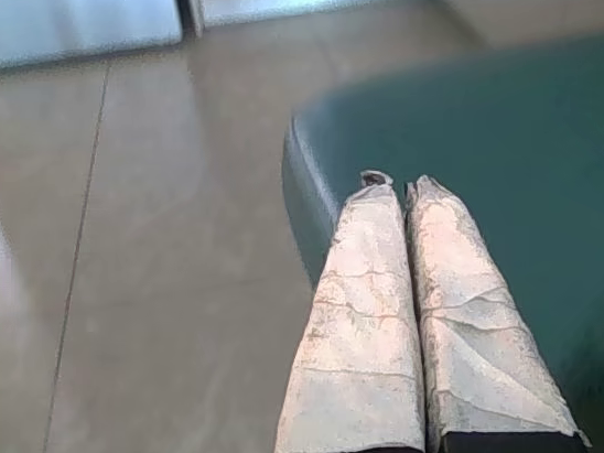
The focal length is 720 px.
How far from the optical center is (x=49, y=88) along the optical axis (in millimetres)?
1956

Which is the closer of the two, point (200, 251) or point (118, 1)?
point (200, 251)

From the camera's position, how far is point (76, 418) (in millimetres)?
1024

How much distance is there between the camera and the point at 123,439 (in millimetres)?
986

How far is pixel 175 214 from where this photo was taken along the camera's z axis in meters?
1.409

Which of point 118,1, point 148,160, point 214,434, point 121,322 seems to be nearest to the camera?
point 214,434

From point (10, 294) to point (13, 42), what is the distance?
3.400 ft

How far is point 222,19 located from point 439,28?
64.7 cm

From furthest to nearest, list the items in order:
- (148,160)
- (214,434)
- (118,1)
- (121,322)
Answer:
1. (118,1)
2. (148,160)
3. (121,322)
4. (214,434)

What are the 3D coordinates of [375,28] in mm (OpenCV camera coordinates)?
(221, -573, 2079)

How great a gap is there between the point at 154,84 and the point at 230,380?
1.090 metres

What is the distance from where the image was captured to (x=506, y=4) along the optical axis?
1555 mm

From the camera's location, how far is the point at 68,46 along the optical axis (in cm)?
206.6

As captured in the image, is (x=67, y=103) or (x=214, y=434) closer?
(x=214, y=434)

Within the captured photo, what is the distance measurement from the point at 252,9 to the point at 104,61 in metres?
0.462

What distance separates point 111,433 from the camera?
3.264 feet

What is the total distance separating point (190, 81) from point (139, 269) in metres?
0.772

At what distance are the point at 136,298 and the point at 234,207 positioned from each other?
287 mm

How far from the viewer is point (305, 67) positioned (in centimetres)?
190.1

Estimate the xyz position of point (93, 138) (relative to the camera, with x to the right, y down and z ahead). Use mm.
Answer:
(-478, -204, 1699)

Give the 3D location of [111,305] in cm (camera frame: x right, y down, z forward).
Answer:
(-31.2, 13.3, 121.0)

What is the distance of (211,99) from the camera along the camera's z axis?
181.0 centimetres

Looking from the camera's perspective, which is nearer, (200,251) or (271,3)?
(200,251)
